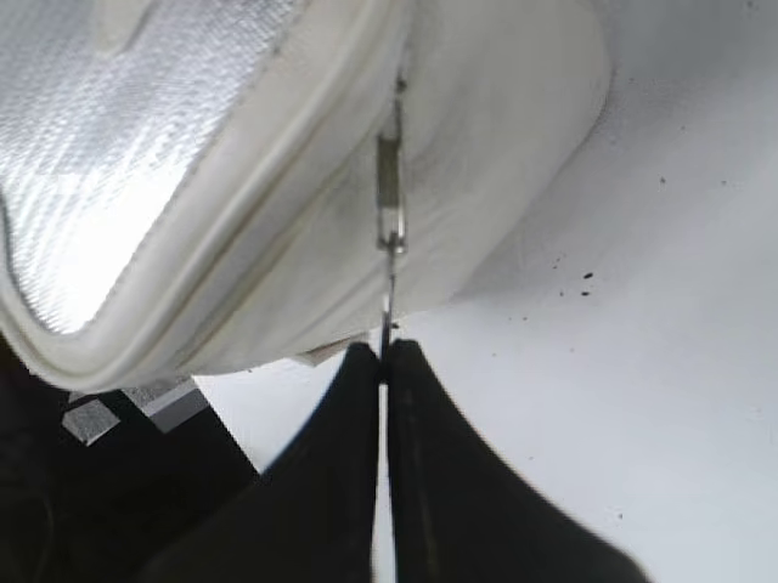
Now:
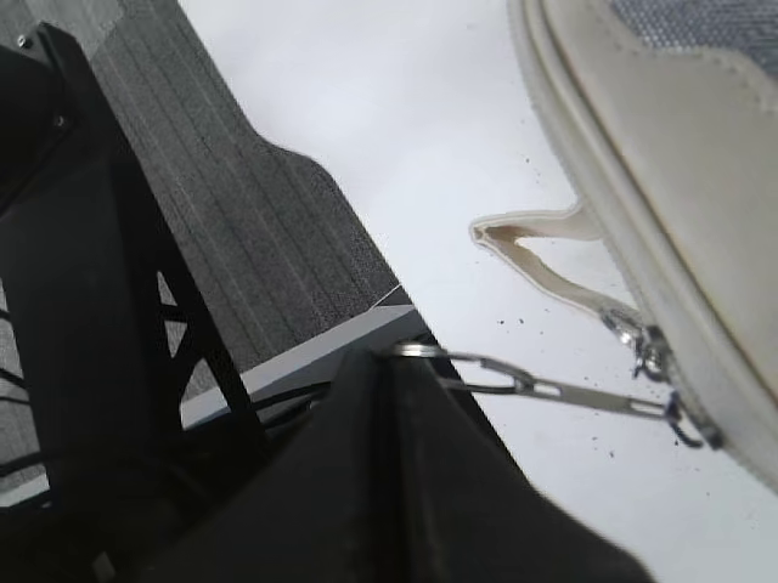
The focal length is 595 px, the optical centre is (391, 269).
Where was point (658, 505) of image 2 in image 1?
[258, 421]
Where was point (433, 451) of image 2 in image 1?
on the gripper
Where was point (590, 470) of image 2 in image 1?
[217, 406]
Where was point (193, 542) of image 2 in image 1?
on the gripper
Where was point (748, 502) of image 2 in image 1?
[303, 401]
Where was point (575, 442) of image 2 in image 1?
[206, 386]
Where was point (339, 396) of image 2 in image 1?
on the gripper
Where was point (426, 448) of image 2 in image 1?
on the gripper
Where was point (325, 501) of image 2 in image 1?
on the gripper
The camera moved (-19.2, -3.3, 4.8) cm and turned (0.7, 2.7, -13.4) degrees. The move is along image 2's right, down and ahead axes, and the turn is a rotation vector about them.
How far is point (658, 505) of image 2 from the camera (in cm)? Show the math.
In image 1: (258, 421)
Lens distortion: small
Corrected for the turn = (258, 421) rotated by (-0.7, -2.7, 13.4) degrees = (195, 392)
Shift in x = 195 - 658 = -463 px
Pixels from centre = 195 - 391 = -196 px
Depth = (focal length × move right - pixels from centre × move ahead) / shift = (595 × (-19.2) - (-196) × 4.8) / (-463) = (-11424 - (-940.8)) / (-463) = -10483.2 / (-463) = 22.6 cm
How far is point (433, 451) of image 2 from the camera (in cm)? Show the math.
In image 1: it moves with the camera, so can't triangulate
Depth by eye ≈ 8.1 cm
